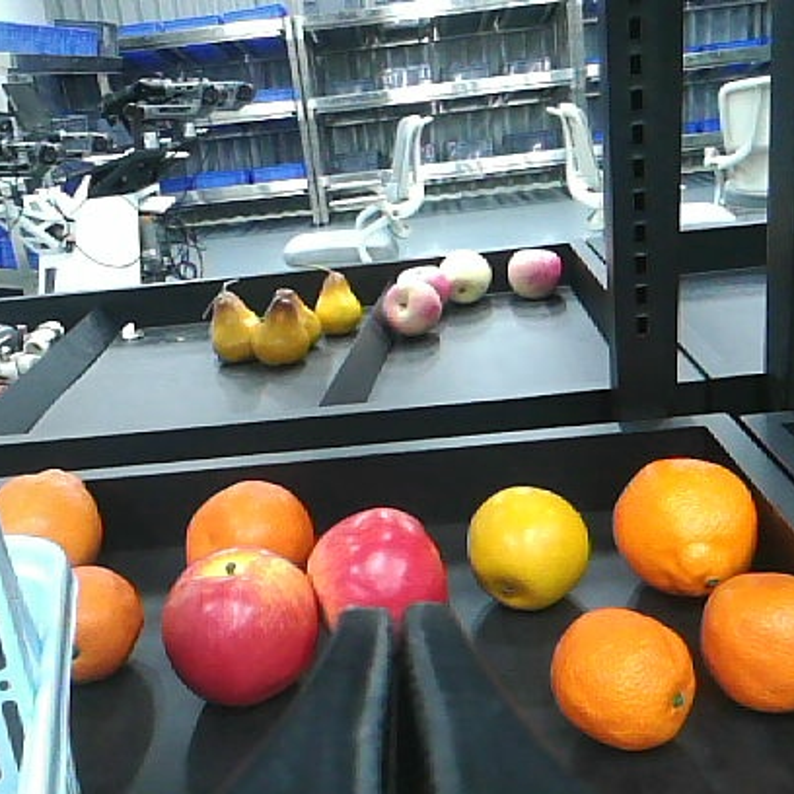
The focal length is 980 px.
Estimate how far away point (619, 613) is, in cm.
54.0
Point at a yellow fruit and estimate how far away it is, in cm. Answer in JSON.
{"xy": [530, 545], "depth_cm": 64.4}
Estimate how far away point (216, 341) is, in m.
1.315
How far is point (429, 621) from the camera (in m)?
0.114
